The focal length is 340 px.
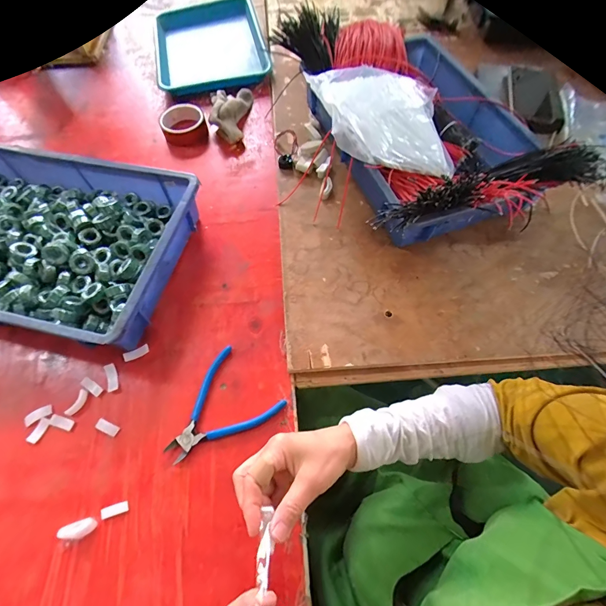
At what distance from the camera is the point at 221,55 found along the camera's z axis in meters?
0.83

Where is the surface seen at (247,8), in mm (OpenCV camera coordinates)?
(-135, -715, 823)

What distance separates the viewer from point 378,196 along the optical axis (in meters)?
0.51

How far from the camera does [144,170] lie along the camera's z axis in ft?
1.75

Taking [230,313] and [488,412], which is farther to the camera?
[230,313]

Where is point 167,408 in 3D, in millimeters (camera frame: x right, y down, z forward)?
(-178, 139, 441)

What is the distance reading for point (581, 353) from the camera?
0.48 m

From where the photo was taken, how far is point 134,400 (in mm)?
445

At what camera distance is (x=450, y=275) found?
0.51 m

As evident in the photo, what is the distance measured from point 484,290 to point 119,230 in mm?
563

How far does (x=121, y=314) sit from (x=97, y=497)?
21.6cm

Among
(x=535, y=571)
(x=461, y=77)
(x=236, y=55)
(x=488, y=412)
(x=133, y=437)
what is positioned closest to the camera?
(x=535, y=571)

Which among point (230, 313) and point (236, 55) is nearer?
point (230, 313)

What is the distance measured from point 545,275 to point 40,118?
1.01 meters

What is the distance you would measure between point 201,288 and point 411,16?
0.90m

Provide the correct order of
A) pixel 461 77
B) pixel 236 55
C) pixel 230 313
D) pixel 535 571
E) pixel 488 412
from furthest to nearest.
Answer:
1. pixel 236 55
2. pixel 461 77
3. pixel 230 313
4. pixel 488 412
5. pixel 535 571

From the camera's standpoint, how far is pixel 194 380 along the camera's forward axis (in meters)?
0.46

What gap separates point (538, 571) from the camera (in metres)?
0.26

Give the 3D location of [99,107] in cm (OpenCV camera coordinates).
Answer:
(-44.3, -42.5, 73.5)

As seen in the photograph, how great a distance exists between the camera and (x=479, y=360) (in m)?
0.46

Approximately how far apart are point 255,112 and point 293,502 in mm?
714

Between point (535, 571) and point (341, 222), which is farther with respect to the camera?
point (341, 222)

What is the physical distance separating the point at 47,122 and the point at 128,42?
0.33 metres
